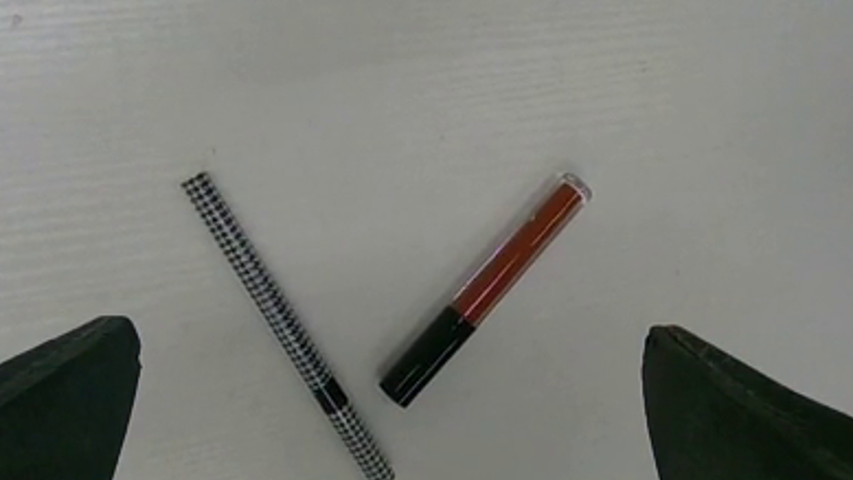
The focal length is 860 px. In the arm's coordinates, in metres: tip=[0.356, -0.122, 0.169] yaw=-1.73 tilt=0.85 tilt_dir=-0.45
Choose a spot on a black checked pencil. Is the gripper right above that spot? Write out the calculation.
Black checked pencil: pixel (288, 327)
Where the gripper would land: (265, 257)
Error right in the picture ≈ 0.007 m
Error up in the picture ≈ -0.023 m
Picture right, in the arm's axes = (cos(yaw), sin(yaw)) = (cos(-1.73), sin(-1.73)) = (-0.159, -0.987)
Picture up, in the arm's axes = (-sin(yaw), cos(yaw)) = (0.987, -0.159)
Move = error right * picture right + error up * picture up = 0.007 * (-0.159, -0.987) + (-0.023) * (0.987, -0.159) = (-0.024, -0.003) m
Goal = tip + move = (0.356, -0.122) + (-0.024, -0.003) = (0.332, -0.125) m
Length of the move = sqrt((-0.024)^2 + (-0.003)^2) = 0.024 m
Lined up (within 0.02 m)? 0.024 >= 0.02, so no
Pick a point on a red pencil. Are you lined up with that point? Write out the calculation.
Red pencil: pixel (487, 288)
Where the gripper would land: (265, 257)
Error right in the picture ≈ 0.077 m
Error up in the picture ≈ -0.012 m
Picture right, in the arm's axes = (cos(yaw), sin(yaw)) = (cos(-1.73), sin(-1.73)) = (-0.159, -0.987)
Picture up, in the arm's axes = (-sin(yaw), cos(yaw)) = (0.987, -0.159)
Move = error right * picture right + error up * picture up = 0.077 * (-0.159, -0.987) + (-0.012) * (0.987, -0.159) = (-0.024, -0.074) m
Goal = tip + move = (0.356, -0.122) + (-0.024, -0.074) = (0.332, -0.196) m
Length of the move = sqrt((-0.024)^2 + (-0.074)^2) = 0.078 m
Lined up (within 0.02 m)? 0.078 >= 0.02, so no
